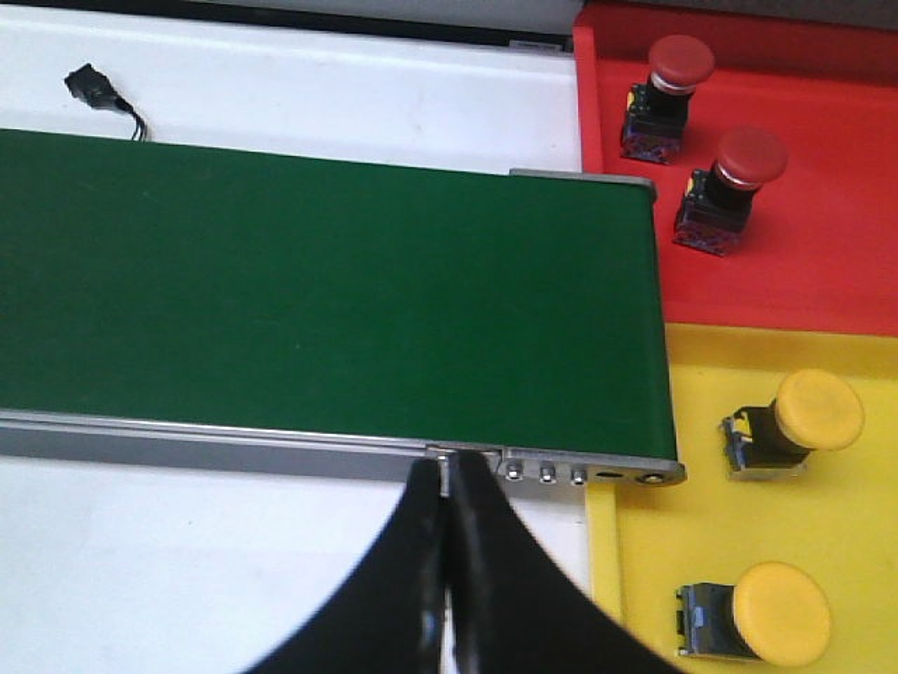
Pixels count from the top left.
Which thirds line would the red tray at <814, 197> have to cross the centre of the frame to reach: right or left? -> left
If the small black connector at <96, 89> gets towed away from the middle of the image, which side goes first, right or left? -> left
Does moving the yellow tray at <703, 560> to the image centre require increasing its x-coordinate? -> no
